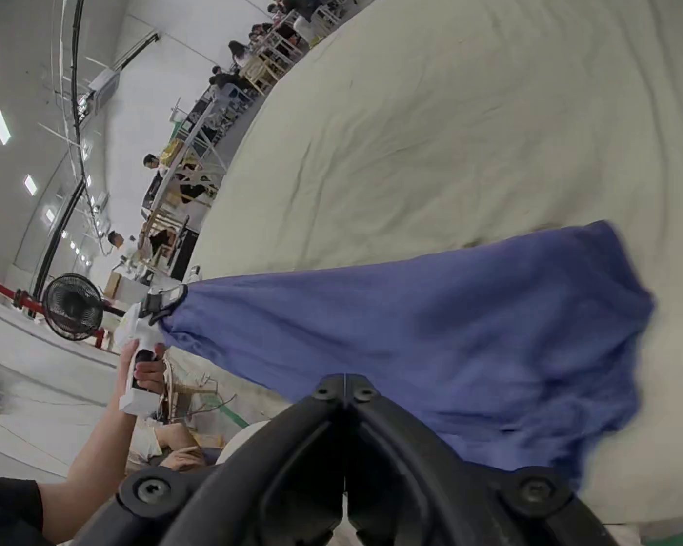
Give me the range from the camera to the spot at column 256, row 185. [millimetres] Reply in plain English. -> The camera sees the spot at column 256, row 185 at a depth of 739mm.
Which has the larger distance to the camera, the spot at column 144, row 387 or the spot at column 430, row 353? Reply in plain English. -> Of the pair the spot at column 144, row 387 and the spot at column 430, row 353, the one farther out is the spot at column 144, row 387.
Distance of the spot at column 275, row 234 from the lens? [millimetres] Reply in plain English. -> From where the picture was taken, the spot at column 275, row 234 is about 524mm away.
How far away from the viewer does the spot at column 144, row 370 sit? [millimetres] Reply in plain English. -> The camera depth at the spot at column 144, row 370 is 385mm.
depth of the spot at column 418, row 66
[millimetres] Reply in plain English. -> In camera coordinates, the spot at column 418, row 66 has a depth of 386mm.
